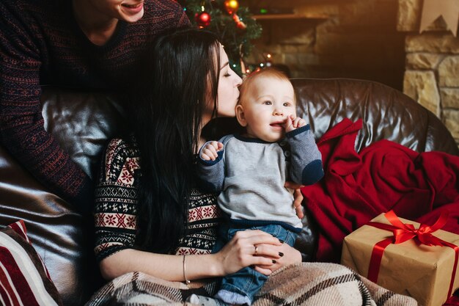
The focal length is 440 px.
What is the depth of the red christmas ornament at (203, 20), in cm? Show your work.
Endpoints: (202, 11), (202, 28)
Actual span ≈ 9.6 cm
Span in pixels = 28 - 11 = 17 px
Depth = focal length * actual span / span in pixels = 440 * 9.6 / 17 = 248.5 cm
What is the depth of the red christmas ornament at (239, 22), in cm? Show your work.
Endpoints: (233, 14), (245, 28)
Actual span ≈ 11.6 cm
Span in pixels = sqrt((245 - 233)^2 + (28 - 14)^2) = 18 px
Depth = focal length * actual span / span in pixels = 440 * 11.6 / 18 = 283.6 cm
